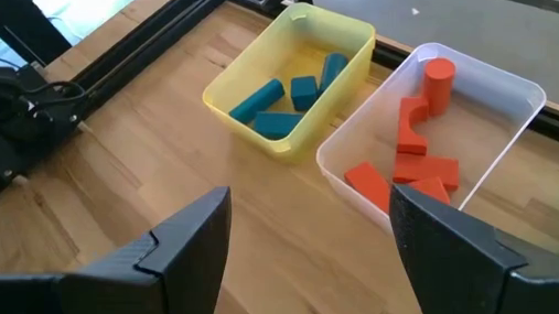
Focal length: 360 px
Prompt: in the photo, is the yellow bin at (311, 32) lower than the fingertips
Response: no

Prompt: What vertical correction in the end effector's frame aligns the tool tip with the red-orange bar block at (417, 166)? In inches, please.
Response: 3.8 in down

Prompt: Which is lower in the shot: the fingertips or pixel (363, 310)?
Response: pixel (363, 310)

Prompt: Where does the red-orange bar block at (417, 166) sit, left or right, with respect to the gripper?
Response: right

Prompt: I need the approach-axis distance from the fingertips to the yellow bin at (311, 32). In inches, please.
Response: ~16.0 in

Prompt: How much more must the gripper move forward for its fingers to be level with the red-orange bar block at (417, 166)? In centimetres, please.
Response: ~22.7 cm

